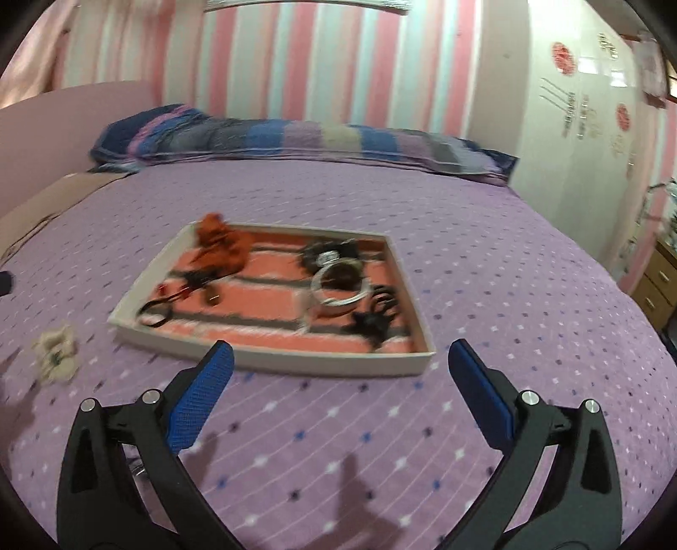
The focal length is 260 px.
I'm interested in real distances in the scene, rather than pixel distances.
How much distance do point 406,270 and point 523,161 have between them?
1.195 meters

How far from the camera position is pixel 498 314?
318mm

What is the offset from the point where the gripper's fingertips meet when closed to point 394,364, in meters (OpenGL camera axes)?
(0.050, -0.048, -0.089)

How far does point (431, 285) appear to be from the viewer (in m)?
0.367

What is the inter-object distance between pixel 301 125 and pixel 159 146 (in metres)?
0.695

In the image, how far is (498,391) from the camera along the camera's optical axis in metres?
0.068

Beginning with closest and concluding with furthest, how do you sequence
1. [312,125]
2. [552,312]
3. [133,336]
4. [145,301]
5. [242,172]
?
1. [133,336]
2. [145,301]
3. [552,312]
4. [242,172]
5. [312,125]

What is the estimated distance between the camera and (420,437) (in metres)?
0.177

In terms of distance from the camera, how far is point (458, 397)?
0.212 metres

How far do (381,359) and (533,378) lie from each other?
197 millimetres

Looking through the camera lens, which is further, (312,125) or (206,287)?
(312,125)

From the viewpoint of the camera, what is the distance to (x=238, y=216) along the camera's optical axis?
491mm

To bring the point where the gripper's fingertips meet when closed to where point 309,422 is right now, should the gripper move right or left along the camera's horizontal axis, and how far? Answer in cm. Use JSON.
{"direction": "left", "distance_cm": 2.4}

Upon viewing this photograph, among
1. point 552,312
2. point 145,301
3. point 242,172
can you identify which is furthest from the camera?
point 242,172

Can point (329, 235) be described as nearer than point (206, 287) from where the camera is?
No

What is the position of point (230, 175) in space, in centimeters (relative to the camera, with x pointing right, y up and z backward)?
(-34.0, 29.7, -74.6)

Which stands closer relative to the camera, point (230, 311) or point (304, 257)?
point (230, 311)

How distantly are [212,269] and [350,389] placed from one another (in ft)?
0.739

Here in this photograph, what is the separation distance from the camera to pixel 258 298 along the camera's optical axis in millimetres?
304

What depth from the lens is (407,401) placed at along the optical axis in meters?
0.208

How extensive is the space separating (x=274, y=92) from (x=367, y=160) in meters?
0.930

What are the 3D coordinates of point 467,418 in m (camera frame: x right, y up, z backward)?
(0.119, -0.137, -0.190)

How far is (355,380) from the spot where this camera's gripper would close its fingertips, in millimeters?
116

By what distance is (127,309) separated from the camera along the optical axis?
226 millimetres

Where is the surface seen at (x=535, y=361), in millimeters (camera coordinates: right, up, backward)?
(246, -114, -243)

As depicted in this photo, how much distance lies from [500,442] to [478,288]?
354mm

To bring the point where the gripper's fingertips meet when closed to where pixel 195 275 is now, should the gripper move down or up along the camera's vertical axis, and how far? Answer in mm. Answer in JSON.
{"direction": "up", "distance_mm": 29}
